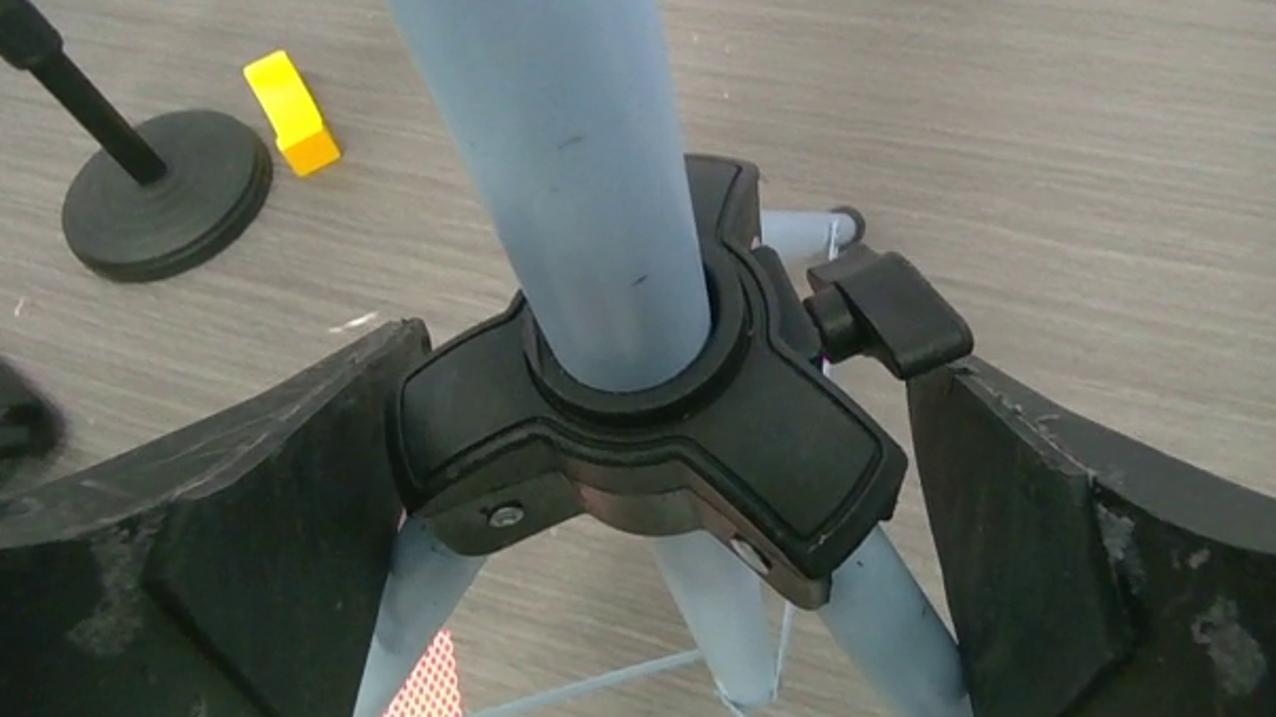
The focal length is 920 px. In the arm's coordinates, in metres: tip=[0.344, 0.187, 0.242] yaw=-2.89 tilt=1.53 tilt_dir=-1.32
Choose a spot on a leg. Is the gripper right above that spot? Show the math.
Leg: at (430, 574)
Spot straight below the gripper: (663, 353)
Offset right in the picture ≈ -0.038 m
Offset up in the picture ≈ -0.032 m
Picture right, in the arm's axes = (cos(yaw), sin(yaw)) = (cos(-2.89), sin(-2.89)) = (-0.969, -0.249)
Picture up, in the arm's axes = (-sin(yaw), cos(yaw)) = (0.249, -0.969)
Move = offset right × picture right + offset up × picture up = -0.038 × (-0.969, -0.249) + (-0.032) × (0.249, -0.969) = (0.029, 0.040) m
Goal = tip + move = (0.344, 0.187) + (0.029, 0.040) = (0.373, 0.227) m
Length of the move = √(0.029² + 0.040²) = 0.049 m
Lined up (within 0.02 m)? 0.049 ≥ 0.02, so no
